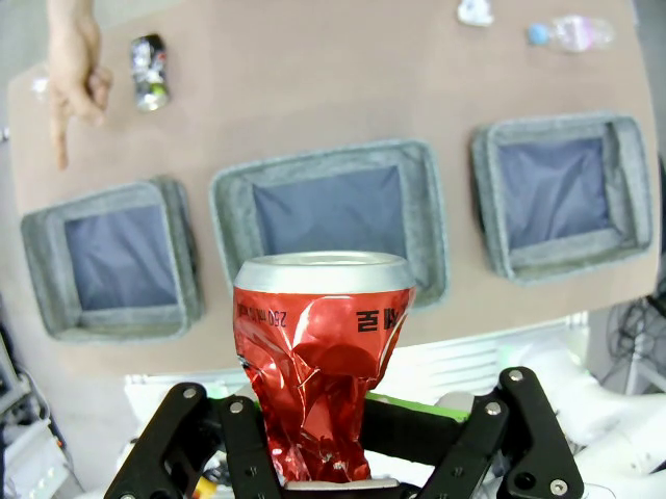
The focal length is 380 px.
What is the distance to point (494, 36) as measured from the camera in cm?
47.2

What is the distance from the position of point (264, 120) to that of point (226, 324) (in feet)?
1.032

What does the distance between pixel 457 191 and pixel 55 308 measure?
2.222 feet

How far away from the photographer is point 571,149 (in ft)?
1.633

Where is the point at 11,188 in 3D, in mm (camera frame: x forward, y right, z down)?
(1376, -1558, -364)

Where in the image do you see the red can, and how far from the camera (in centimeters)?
(317, 364), 10.3 centimeters

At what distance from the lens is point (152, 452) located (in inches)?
3.38

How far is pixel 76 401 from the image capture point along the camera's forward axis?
5.378 ft

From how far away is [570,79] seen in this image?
48.0 cm

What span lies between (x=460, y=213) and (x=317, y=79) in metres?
0.282

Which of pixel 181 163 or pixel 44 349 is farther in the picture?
pixel 44 349

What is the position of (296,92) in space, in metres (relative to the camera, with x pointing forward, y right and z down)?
(0.501, -0.048, -0.241)

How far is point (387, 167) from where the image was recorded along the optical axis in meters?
0.516

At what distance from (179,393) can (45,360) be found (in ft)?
7.013

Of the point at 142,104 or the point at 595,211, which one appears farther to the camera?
the point at 595,211

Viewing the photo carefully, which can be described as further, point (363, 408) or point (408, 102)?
point (408, 102)

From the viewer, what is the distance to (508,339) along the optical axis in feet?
2.406

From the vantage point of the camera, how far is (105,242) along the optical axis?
0.545m
